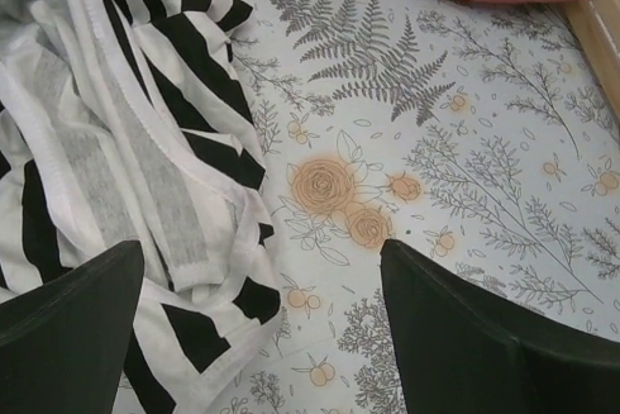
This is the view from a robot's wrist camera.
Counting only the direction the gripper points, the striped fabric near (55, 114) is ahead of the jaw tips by six inches.
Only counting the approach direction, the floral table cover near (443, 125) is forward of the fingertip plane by seven inches.
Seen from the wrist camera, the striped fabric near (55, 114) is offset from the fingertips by five inches to the left.
